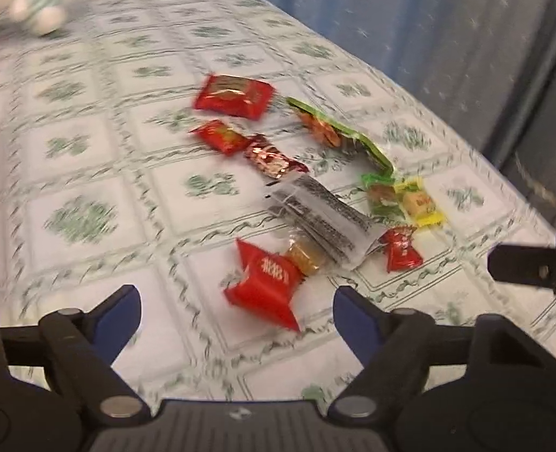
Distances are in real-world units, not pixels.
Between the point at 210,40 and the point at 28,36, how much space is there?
263mm

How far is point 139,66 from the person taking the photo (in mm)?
391

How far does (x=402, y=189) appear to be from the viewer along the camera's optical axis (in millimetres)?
316

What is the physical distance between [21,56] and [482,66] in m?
1.18

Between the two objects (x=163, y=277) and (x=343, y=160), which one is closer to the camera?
(x=163, y=277)

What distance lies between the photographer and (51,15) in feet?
1.33

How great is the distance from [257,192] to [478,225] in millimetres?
190

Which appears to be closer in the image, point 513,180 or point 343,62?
point 343,62

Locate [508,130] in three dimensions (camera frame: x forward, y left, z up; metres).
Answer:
(1.130, -0.763, 0.294)

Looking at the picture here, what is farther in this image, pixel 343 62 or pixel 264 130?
pixel 343 62

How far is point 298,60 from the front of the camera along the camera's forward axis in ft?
1.46

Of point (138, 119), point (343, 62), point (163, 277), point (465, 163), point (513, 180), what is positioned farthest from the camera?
point (513, 180)

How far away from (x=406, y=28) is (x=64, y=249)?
3.232 feet

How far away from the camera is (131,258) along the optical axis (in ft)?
0.80

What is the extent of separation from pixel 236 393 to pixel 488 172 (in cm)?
31.7

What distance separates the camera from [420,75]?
3.665ft

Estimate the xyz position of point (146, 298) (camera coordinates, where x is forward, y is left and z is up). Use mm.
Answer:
(229, 78, -45)

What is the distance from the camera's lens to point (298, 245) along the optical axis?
0.25 m

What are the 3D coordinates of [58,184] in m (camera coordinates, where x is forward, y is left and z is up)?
(0.273, 0.168, 0.030)

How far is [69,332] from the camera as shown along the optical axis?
8.3cm

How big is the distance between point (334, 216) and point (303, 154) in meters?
0.09

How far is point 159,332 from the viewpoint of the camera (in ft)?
0.71

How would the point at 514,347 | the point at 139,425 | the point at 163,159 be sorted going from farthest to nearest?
the point at 163,159, the point at 514,347, the point at 139,425
